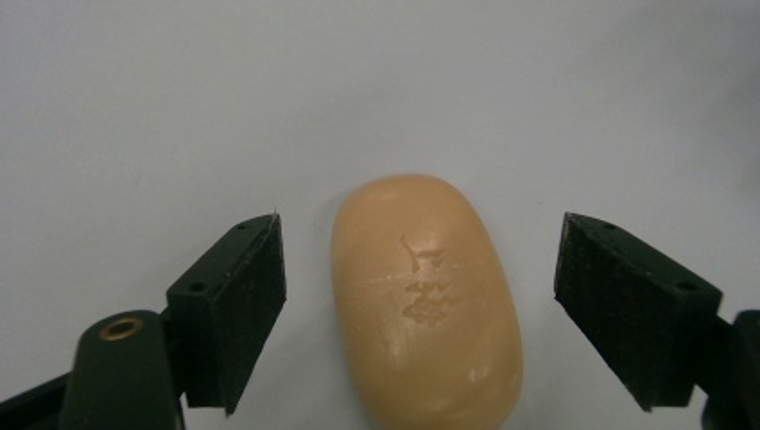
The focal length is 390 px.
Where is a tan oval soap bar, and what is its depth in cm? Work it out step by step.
Position in the image: (423, 300)
Endpoints: (339, 323), (508, 289)
Span in the image = √((508 − 339)² + (323 − 289)²) = 172 px
True span ≈ 5.5 cm
Distance = focal length × true span ÷ span in the image = 390 × 5.5 ÷ 172 = 12.5 cm
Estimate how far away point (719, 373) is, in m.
0.062
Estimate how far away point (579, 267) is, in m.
0.089
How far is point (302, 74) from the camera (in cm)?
19.9
